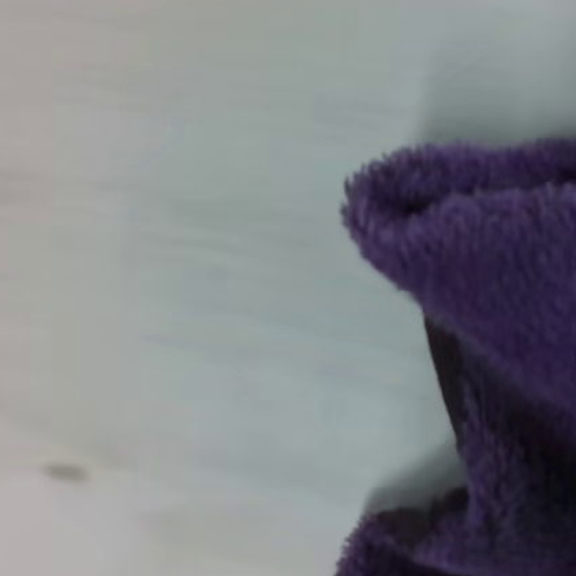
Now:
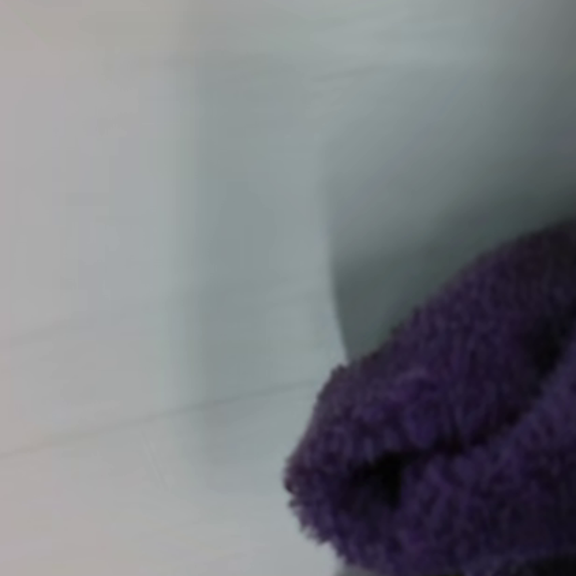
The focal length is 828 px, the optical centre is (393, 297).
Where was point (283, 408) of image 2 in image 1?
hidden
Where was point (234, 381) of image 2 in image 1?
hidden
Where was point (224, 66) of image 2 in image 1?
out of view
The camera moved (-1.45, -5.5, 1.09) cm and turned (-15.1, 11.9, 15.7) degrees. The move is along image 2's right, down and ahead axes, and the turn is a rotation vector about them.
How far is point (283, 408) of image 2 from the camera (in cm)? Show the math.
In image 1: hidden, so can't triangulate
Estimated depth ≈ 12.6 cm
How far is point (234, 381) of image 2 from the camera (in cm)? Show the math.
In image 1: hidden, so can't triangulate
Estimated depth ≈ 12.3 cm
